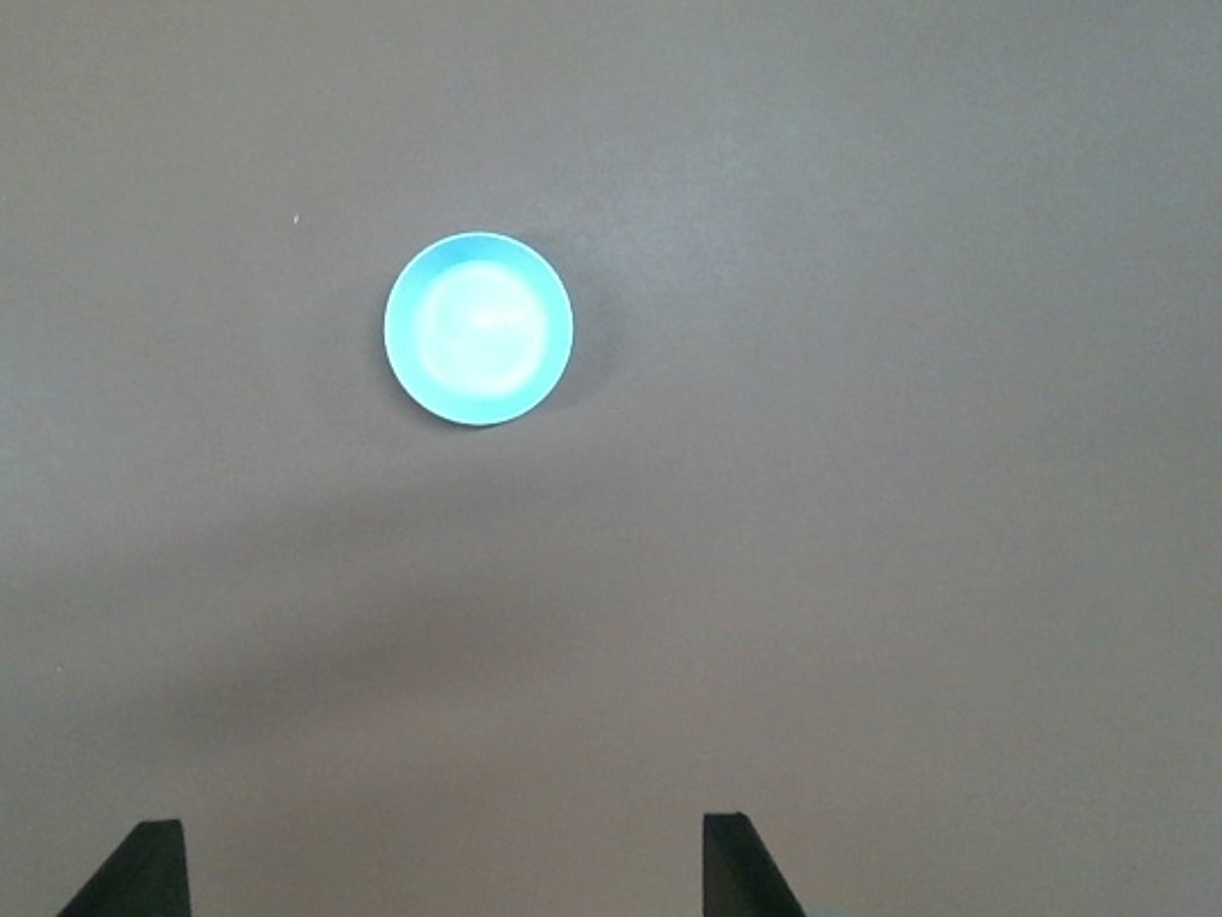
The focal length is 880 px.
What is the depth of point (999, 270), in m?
0.59
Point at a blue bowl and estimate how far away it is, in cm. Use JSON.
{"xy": [480, 315], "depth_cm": 59.2}
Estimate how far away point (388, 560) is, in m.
0.63
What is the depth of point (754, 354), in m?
0.60
